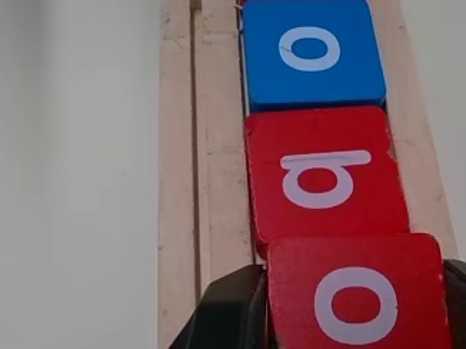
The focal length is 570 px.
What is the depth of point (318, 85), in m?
0.12
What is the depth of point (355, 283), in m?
0.09
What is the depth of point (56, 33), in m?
0.14
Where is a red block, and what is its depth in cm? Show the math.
Pixel: (356, 303)
Opposite edges: (274, 329), (448, 323)
Span in pixels = √((448 − 274)² + (329 − 323)²) = 174 px
True span ≈ 2.7 cm
Depth = focal length × true span ÷ span in pixels = 570 × 2.7 ÷ 174 = 8.8 cm
